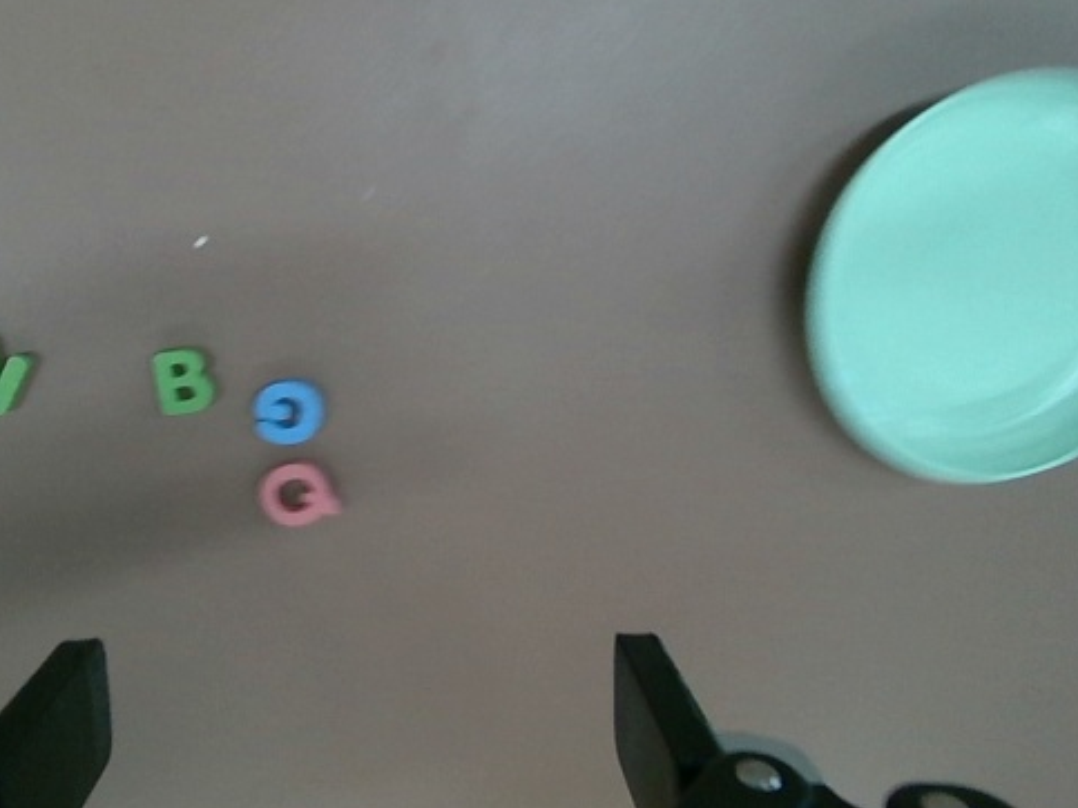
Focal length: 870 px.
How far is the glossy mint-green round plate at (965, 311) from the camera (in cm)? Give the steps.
Physical size ≈ 19.3 cm
Opposite edges: (966, 88), (966, 481)
Size in the image = 481 − 88 = 393 px
Depth = focal length × physical size / size in the image = 870 × 19.3 / 393 = 42.7 cm
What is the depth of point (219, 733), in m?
0.46
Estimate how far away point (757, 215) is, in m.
0.42
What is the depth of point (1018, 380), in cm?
44.3
